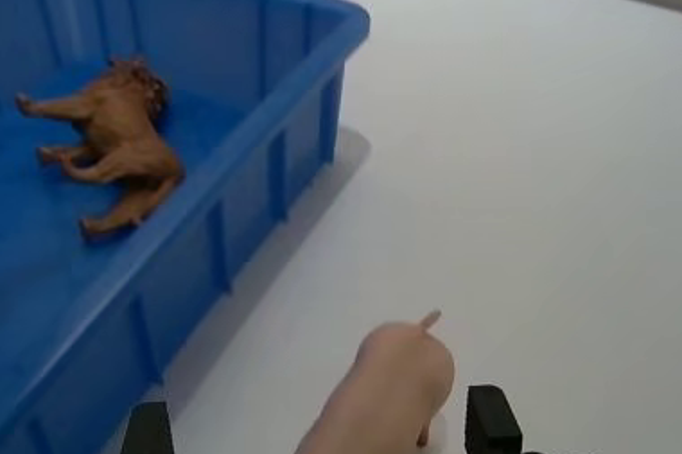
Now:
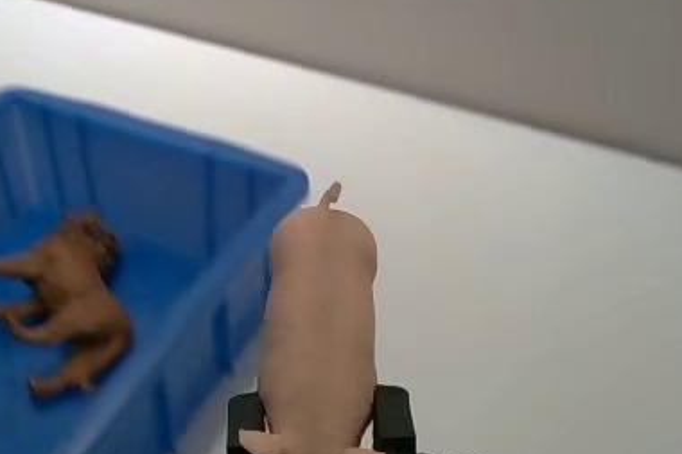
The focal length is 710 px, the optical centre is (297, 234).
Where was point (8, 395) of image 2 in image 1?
[60, 235]
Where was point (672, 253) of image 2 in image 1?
out of view
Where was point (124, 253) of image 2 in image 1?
[173, 103]
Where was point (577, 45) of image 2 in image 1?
out of view
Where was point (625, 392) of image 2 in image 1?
out of view
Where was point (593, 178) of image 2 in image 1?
[668, 39]
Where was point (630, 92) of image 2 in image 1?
out of view
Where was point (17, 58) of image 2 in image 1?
out of view
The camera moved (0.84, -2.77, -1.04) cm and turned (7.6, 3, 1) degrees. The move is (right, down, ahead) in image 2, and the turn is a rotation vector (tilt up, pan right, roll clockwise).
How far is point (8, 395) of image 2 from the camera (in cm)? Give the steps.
Same point in image 1: (60, 235)
Lens distortion: small
With the camera's turn undone = (60, 235) rotated by (-7.6, -3, -1) degrees = (16, 335)
Shift in y = 335 − 395 = -60 px
Pixels from centre = 335 − 234 = 101 px
Depth = (focal length × move down − pixels from centre × move ahead) ÷ shift = (710 × (-2.77) − 101 × (-1.04)) ÷ (-60) = (-1966.7 − (-105.04)) ÷ (-60) = -1861.66 ÷ (-60) = 31.0 cm
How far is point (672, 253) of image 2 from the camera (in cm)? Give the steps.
Same point in image 1: out of view, so can't triangulate
Depth by eye ≈ 40.8 cm
